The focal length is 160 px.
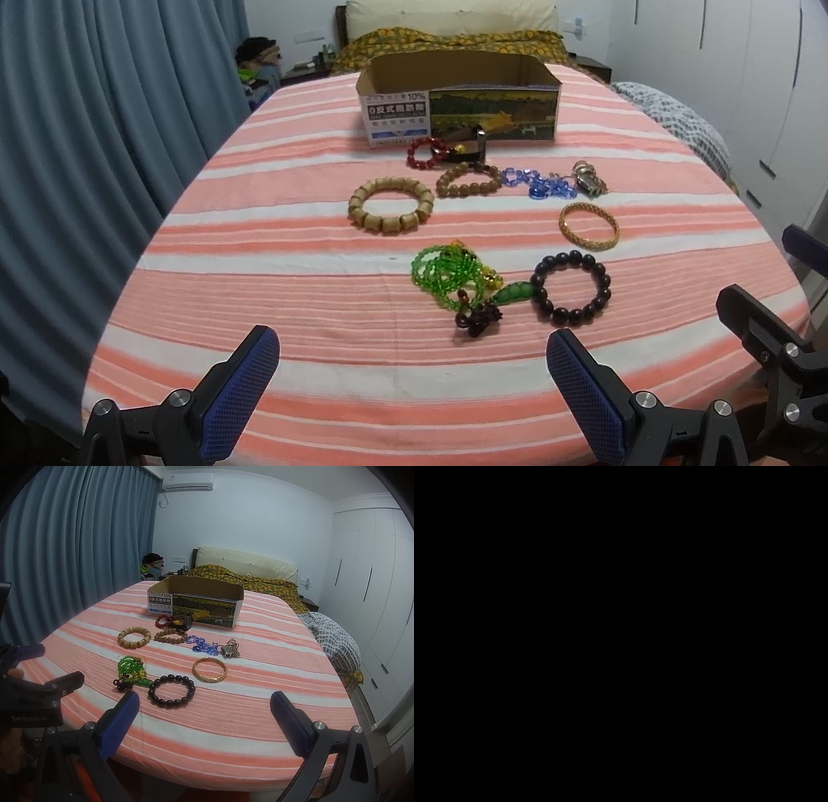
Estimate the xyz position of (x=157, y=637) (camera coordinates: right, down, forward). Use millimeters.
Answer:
(-114, -18, 380)

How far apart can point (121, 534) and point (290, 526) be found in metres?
2.527

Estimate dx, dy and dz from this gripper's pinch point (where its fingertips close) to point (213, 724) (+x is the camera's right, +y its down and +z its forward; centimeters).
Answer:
(1.4, 8.1, 8.5)

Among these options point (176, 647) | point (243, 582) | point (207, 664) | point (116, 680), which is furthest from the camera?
point (243, 582)

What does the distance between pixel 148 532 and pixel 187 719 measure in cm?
294.8

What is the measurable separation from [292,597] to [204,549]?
1.548 metres

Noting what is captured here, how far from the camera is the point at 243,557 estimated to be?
2.139 meters

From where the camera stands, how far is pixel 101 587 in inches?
57.34

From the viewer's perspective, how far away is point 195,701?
0.246 meters

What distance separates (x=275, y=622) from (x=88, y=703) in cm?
58.4

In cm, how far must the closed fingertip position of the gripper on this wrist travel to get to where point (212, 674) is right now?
17.7

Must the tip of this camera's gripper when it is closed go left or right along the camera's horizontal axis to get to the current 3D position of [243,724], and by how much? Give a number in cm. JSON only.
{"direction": "right", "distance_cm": 6.0}

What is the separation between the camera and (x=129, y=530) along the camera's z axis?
1482 mm

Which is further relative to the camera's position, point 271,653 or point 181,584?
point 181,584

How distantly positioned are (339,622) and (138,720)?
261.9 centimetres

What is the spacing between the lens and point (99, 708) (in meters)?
0.203

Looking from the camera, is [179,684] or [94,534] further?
[94,534]

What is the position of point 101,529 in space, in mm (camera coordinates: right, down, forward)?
(-1099, -1237, 1093)

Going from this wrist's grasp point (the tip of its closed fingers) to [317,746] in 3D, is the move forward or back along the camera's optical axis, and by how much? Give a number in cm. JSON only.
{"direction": "back", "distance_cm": 8.1}

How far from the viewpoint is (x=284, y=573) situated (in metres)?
2.108

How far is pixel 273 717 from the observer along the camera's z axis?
0.739 feet

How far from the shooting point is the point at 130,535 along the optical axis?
60.91 inches

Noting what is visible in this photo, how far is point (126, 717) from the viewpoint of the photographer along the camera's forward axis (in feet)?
0.290

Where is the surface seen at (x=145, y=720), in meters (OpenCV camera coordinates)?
(-0.086, 0.111, 0.205)

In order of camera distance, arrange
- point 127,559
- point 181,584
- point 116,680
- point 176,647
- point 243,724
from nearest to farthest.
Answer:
point 243,724, point 116,680, point 176,647, point 181,584, point 127,559

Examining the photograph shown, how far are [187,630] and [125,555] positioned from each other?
187.2 cm
